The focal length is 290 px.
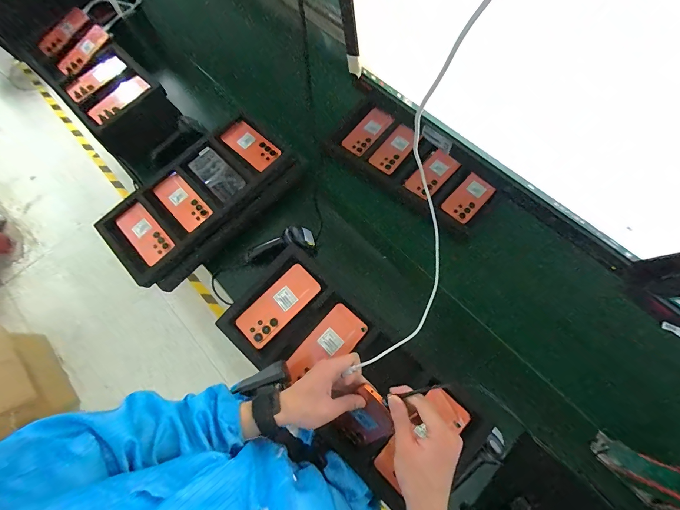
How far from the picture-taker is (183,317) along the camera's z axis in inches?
79.36

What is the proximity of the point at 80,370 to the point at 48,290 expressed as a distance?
0.489 meters

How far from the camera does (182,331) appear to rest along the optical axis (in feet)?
6.618

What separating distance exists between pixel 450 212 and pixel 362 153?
300 millimetres

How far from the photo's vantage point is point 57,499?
22.7cm

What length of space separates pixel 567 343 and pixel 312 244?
2.011 feet

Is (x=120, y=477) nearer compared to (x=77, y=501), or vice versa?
(x=77, y=501)

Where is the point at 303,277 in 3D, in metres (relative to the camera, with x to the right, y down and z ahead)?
(-0.075, 0.045, 0.606)

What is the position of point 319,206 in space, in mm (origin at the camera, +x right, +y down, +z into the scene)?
(-57, -133, 796)

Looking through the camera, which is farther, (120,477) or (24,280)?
(24,280)

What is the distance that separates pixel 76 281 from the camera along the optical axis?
171.9 cm

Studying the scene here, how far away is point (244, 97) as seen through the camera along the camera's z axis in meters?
1.511

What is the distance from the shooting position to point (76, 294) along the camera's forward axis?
169.9 centimetres

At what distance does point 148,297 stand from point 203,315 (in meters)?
0.359

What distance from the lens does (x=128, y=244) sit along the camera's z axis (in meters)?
0.753

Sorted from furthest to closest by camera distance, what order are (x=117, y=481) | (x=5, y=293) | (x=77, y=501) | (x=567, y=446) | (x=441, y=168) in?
(x=5, y=293) → (x=441, y=168) → (x=567, y=446) → (x=117, y=481) → (x=77, y=501)

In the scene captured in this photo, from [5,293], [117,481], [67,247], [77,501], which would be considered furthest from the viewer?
[67,247]

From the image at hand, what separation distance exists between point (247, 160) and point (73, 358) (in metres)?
1.774

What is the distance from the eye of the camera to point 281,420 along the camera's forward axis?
15.06 inches

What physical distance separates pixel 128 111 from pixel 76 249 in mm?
1398

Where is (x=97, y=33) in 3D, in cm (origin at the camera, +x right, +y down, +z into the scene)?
(-80.5, -73.7, 96.9)

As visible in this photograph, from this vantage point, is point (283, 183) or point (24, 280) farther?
point (24, 280)

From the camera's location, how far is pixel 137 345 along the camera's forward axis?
74.00 inches
